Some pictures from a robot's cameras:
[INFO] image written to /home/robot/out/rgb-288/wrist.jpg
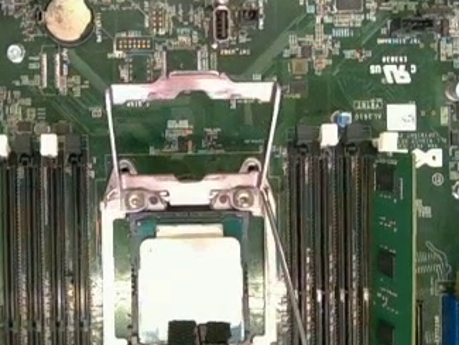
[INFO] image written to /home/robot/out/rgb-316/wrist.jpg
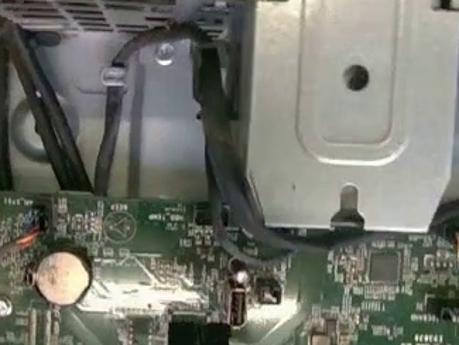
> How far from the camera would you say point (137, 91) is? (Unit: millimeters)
221
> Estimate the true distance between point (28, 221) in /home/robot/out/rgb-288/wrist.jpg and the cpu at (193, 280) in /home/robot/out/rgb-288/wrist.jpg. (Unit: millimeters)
75
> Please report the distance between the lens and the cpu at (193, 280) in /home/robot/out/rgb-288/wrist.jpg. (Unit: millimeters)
241
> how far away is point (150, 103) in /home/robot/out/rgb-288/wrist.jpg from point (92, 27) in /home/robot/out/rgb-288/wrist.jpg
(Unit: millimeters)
42
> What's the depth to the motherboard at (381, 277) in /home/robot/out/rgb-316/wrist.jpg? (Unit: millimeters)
227
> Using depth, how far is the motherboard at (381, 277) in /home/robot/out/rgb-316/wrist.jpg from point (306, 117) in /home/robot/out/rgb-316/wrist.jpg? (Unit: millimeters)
116
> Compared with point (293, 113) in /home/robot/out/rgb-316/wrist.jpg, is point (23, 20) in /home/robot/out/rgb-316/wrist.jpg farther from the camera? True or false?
True.
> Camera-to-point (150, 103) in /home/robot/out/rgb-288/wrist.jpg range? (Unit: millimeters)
240
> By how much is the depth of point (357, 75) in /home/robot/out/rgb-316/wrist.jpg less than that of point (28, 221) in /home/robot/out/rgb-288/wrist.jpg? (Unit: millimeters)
102
